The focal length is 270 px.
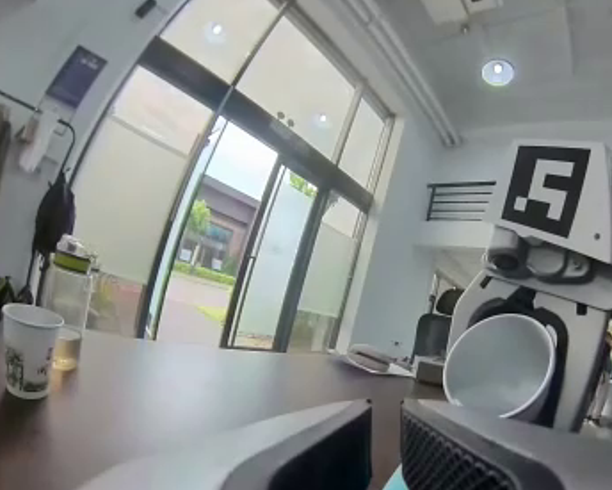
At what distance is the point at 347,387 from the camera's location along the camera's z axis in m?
0.574

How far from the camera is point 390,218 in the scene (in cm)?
401.8

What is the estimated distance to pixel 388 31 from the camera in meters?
3.034

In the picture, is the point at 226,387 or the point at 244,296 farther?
the point at 244,296

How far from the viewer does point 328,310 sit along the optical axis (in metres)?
3.676

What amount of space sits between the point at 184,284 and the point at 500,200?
285.3 centimetres

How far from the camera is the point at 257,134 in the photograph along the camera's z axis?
294.6 cm

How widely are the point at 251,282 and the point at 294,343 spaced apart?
0.993m

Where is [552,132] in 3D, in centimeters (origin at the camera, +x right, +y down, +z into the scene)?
(401.1, -205.4, 317.5)

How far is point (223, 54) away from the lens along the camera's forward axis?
2.623 metres

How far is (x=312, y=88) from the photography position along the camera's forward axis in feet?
10.952

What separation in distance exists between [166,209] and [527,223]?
277.9cm

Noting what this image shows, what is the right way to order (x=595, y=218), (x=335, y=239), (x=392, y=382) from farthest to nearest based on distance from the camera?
(x=335, y=239) → (x=392, y=382) → (x=595, y=218)

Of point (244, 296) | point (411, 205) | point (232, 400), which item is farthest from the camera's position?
point (411, 205)

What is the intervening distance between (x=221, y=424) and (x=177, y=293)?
100.76 inches

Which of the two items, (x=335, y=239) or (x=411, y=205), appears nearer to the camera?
(x=335, y=239)

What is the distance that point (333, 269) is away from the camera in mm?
3713

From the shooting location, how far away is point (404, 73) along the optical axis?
3571mm

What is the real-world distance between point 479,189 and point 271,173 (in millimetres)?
3400

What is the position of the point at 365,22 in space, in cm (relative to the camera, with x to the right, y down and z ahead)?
(62.4, -302.1, 303.6)

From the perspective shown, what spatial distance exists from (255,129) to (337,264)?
2.011 m

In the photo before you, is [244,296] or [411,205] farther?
[411,205]

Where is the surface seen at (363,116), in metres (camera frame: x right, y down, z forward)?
(0.827, -2.024, 3.961)
